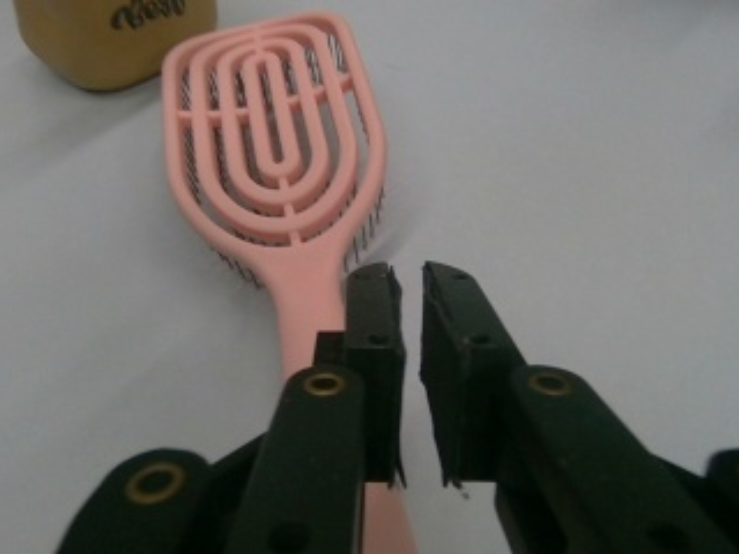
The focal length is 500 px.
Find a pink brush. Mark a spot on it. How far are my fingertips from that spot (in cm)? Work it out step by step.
Where the fingertips would meet: at (396, 310), depth ≈ 11.4 cm
Pink brush: at (273, 128), depth ≈ 17.6 cm
Ahead = object depth - fingertip depth = 17.6 - 11.4 = 6.2 cm
Right of the fingertips ≈ -3.8 cm
Down from the fingertips ≈ -6.0 cm
Straight-line distance = sqrt(ahead^2 + right^2 + down^2) = sqrt(6.2^2 + (-3.8)^2 + (-6.0)^2) = 9.4 cm
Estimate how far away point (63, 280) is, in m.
0.178
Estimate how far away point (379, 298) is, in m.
0.092
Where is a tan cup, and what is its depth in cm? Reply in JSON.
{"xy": [102, 40], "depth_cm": 20.0}
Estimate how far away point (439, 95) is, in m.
0.229
